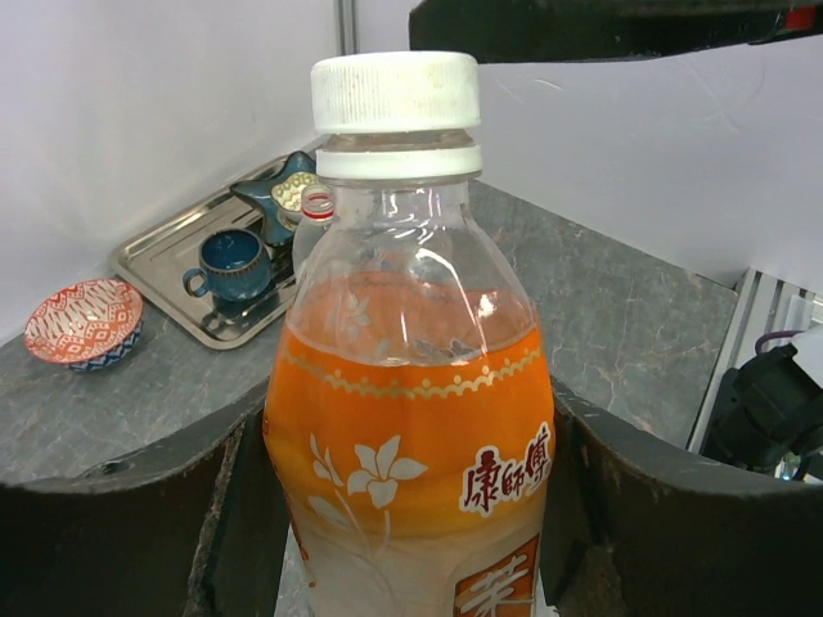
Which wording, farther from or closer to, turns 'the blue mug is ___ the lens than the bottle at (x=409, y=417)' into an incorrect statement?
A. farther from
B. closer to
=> B.
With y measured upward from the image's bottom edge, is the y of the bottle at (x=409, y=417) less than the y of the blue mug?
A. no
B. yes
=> B.
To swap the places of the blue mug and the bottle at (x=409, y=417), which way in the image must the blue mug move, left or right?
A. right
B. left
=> A.
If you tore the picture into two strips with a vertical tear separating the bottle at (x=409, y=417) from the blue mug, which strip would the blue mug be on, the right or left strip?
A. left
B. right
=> A.
